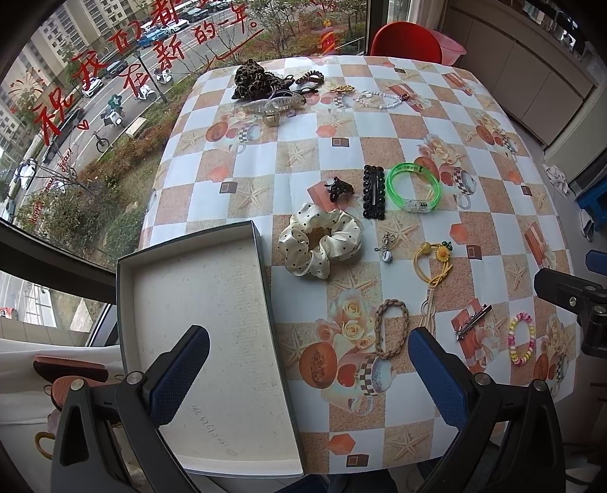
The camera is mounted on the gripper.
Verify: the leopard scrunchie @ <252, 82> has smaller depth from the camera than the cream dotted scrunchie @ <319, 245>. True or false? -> false
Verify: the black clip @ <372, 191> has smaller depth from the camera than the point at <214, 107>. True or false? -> true
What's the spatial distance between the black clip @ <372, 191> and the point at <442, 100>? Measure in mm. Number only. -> 322
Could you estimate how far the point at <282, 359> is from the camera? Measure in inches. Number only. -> 9.5
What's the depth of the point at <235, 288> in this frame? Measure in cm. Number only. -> 26.8
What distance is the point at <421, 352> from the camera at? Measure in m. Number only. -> 0.088
